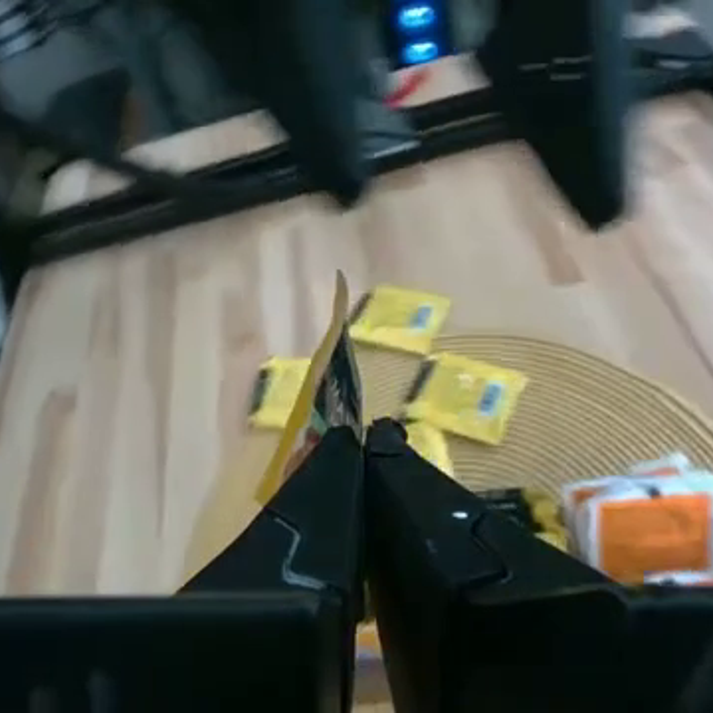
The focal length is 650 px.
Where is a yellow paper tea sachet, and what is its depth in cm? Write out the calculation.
Position in the image: (462, 399)
Endpoints: (419, 380), (511, 411)
Size in the image = √((511 − 419)² + (411 − 380)²) = 97 px
True size ≈ 7.0 cm
Distance from the camera = focal length × true size / size in the image = 650 × 7.0 / 97 = 46.9 cm
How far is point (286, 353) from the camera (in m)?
0.543
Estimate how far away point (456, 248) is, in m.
0.567
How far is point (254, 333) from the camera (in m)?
0.566
